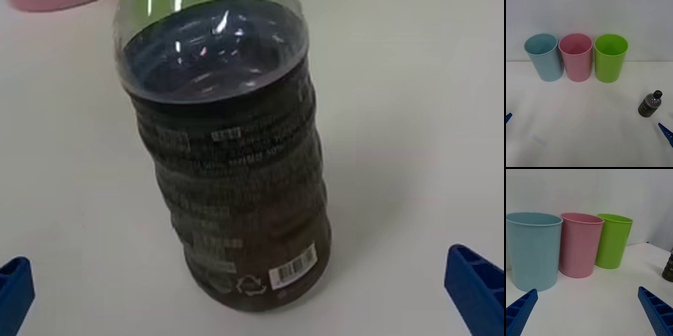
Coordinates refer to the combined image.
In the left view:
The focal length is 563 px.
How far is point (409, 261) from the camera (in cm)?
25.4
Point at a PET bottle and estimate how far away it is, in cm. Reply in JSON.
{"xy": [224, 106], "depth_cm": 17.8}
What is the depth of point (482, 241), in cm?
25.6
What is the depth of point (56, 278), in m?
0.280
